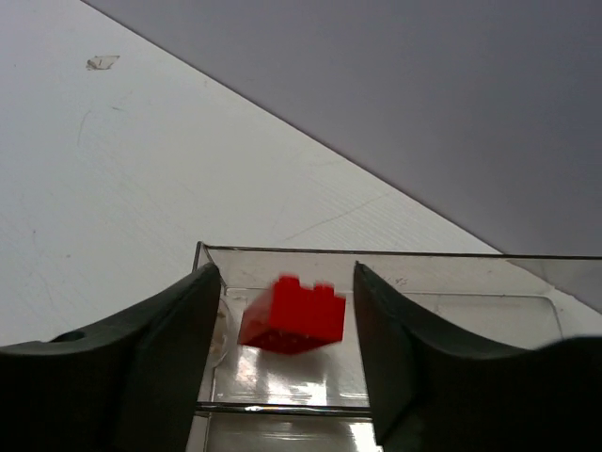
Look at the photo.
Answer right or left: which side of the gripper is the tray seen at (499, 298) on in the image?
right
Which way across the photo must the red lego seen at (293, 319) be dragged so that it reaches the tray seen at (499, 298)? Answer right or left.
right
